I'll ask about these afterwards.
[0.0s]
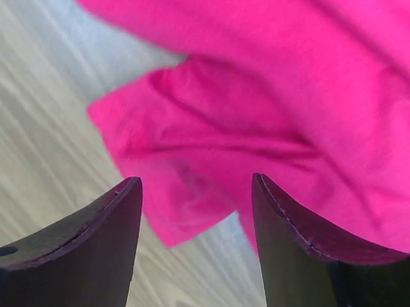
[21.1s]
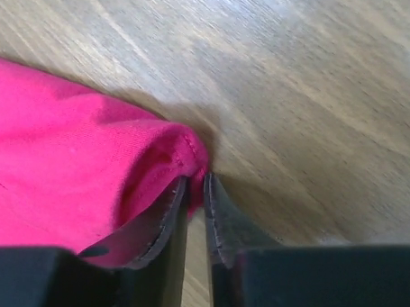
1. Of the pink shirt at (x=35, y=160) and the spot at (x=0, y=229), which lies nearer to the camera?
pink shirt at (x=35, y=160)
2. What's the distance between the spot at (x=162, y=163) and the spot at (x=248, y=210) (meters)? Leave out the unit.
0.041
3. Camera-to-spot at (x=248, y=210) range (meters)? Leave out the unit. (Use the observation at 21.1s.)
0.150
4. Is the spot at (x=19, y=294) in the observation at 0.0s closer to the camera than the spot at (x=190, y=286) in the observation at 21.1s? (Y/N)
Y.
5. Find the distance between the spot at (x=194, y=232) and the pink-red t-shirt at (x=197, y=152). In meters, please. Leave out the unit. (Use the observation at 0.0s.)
0.054
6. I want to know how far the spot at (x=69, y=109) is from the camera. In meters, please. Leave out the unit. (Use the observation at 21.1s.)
0.153
